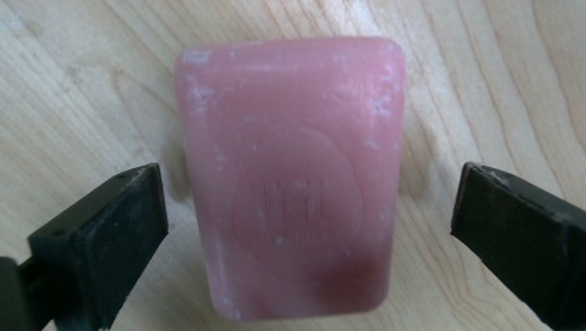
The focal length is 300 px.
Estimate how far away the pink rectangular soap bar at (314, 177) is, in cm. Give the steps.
True span ≈ 4.7 cm
Endpoints: (193, 184), (398, 173)
Span in the image = √((398 − 193)² + (184 − 173)²) = 205 px
Distance from the camera = focal length × true span / span in the image = 300 × 4.7 / 205 = 6.9 cm
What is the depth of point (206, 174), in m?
0.067
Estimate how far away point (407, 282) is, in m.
0.119
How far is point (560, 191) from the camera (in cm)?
10.4
